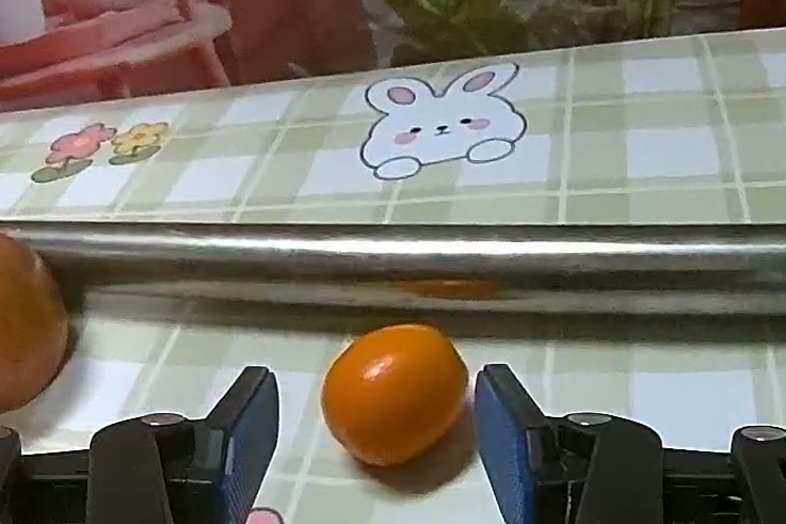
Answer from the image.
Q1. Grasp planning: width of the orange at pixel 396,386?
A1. Somewhere near 0.040 metres.

